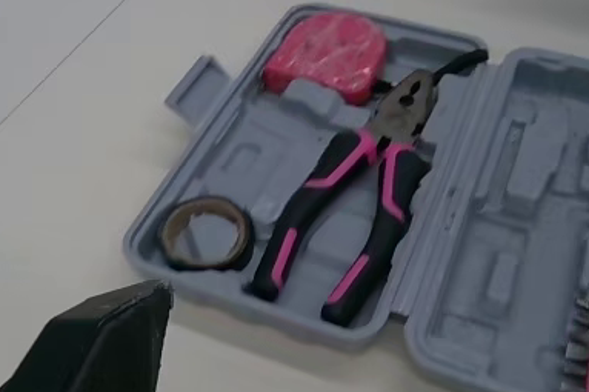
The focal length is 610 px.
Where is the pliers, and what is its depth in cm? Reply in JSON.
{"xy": [386, 140], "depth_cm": 29.4}
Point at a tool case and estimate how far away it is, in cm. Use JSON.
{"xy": [500, 251], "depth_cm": 25.9}
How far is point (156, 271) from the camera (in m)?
0.246
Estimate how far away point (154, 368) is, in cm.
9.3
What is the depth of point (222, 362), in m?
0.245
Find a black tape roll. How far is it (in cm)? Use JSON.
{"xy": [179, 215], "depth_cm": 27.1}
